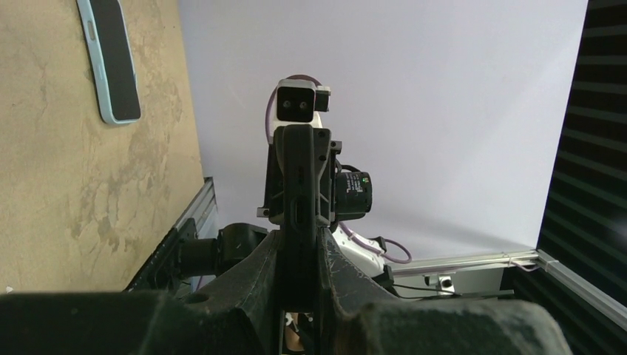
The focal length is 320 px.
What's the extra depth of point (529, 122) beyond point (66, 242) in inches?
Roughly 20.6 inches
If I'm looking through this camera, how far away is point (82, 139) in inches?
Roughly 12.6 inches
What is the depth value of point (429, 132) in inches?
Roughly 31.5 inches
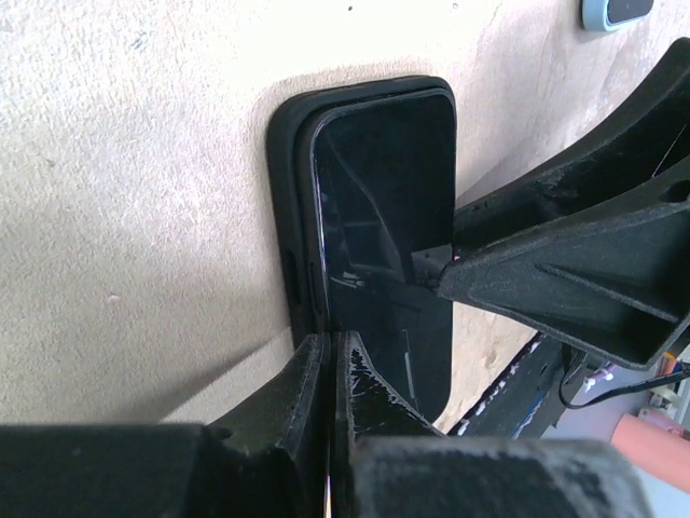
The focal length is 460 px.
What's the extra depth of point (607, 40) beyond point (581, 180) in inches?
Roughly 3.6 inches
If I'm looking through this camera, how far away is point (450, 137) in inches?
Roughly 6.5 inches
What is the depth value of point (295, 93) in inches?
Roughly 5.3 inches
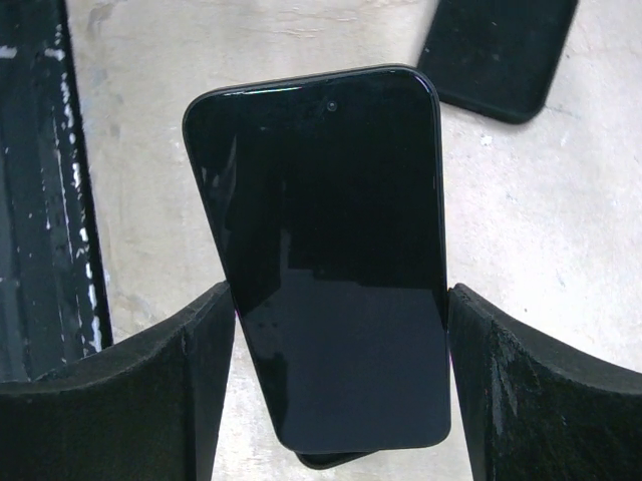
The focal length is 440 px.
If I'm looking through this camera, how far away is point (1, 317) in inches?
Roughly 9.9 inches
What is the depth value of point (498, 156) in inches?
Roughly 9.6 inches
